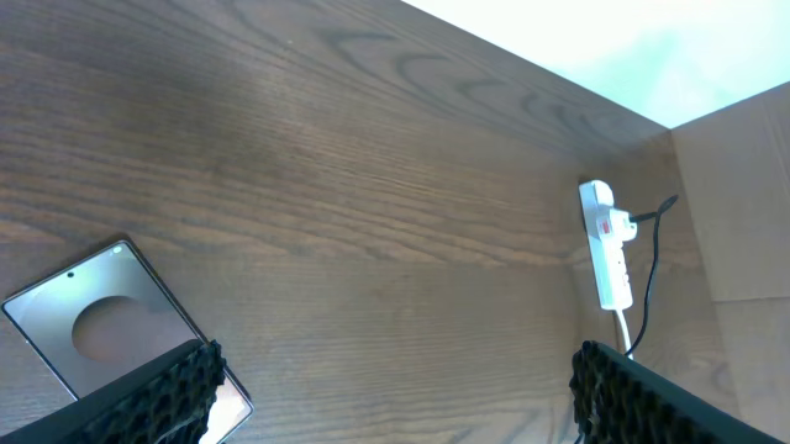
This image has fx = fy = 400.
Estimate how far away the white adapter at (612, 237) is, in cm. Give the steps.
Actual size ~ 20.2 cm
Edges: (602, 181), (626, 307)
Size in pixels = sqrt((626 - 602)**2 + (307 - 181)**2) = 128 px
Distance from the camera = focal length * actual size / size in pixels = 400 * 20.2 / 128 = 63.1 cm
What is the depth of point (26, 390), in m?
0.249
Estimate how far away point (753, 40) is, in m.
0.662
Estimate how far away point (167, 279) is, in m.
0.306
